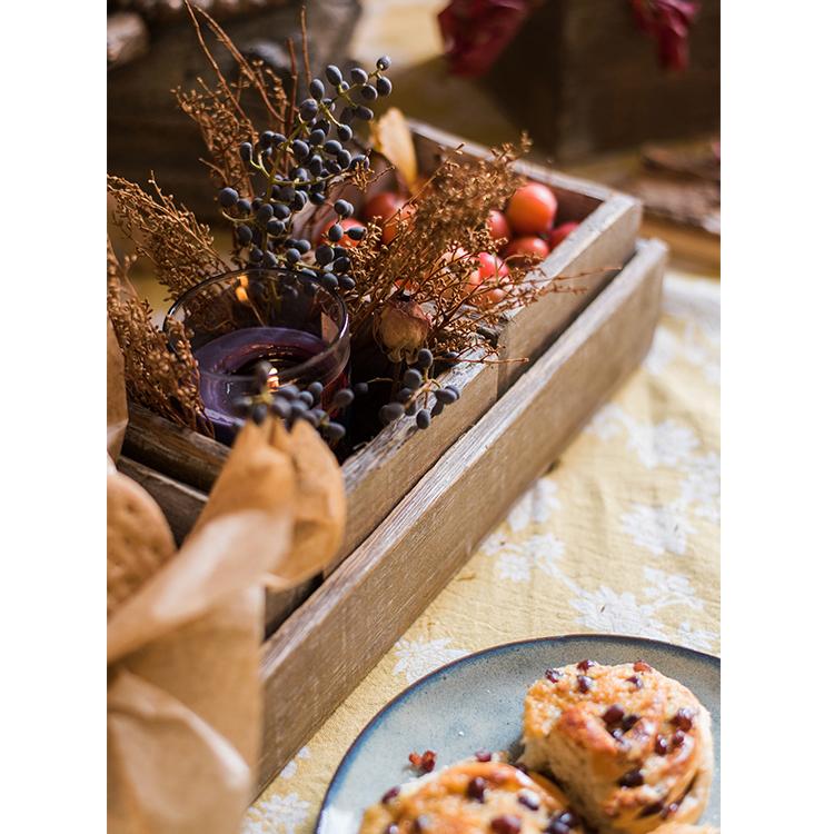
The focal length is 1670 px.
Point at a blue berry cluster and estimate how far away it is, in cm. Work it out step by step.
Pixel: (307, 176)
Edge pixels: (271, 265), (354, 67)
Apparent size = sqrt((354 - 271)^2 + (265 - 67)^2) = 215 px
Real size: about 10.3 cm
Distance from the camera = focal length * real size / apparent size = 1670 * 10.3 / 215 = 80.0 cm
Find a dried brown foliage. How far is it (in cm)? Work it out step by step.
Pixel: (448, 256)
Edge pixels: (361, 331), (524, 138)
Apparent size = sqrt((524 - 361)^2 + (331 - 138)^2) = 253 px
Real size: about 12.2 cm
Distance from the camera = focal length * real size / apparent size = 1670 * 12.2 / 253 = 80.5 cm
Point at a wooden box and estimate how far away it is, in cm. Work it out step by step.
Pixel: (439, 508)
Edge pixels: (261, 784), (666, 250)
Apparent size = sqrt((666 - 261)^2 + (784 - 250)^2) = 670 px
Real size: about 33.5 cm
Distance from the camera = focal length * real size / apparent size = 1670 * 33.5 / 670 = 83.5 cm
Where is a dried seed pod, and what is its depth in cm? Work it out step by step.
Pixel: (401, 328)
Edge pixels: (401, 298), (401, 359)
Apparent size = 359 - 298 = 61 px
Real size: about 2.9 cm
Distance from the camera = focal length * real size / apparent size = 1670 * 2.9 / 61 = 79.4 cm
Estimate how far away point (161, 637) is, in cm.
67.9
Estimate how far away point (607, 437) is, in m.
0.991
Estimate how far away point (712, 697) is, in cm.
78.7
